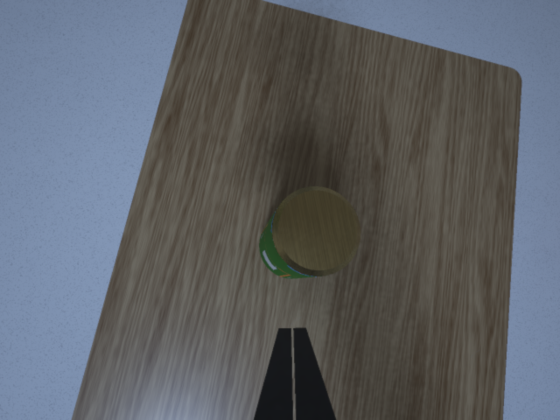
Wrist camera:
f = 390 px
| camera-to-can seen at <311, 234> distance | 27 cm |
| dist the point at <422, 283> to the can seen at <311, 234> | 19 cm |
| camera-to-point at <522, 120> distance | 46 cm |
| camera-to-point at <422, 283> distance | 41 cm |
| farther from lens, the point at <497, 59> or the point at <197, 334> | the point at <497, 59> |
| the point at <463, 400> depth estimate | 39 cm |
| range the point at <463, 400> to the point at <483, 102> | 33 cm |
